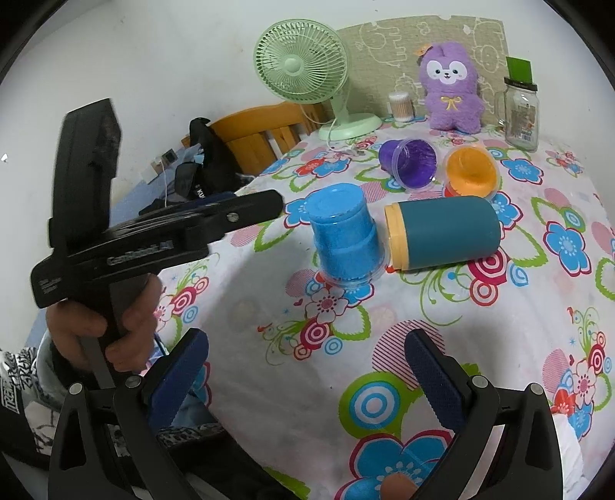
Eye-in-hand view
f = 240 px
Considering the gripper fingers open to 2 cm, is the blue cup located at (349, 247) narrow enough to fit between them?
No
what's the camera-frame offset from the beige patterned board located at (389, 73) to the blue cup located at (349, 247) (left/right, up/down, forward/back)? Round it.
18 cm left / 47 cm down / 23 cm back
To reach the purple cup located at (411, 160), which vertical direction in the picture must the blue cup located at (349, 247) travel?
Up
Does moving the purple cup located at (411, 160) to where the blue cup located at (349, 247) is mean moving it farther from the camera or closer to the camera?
Closer
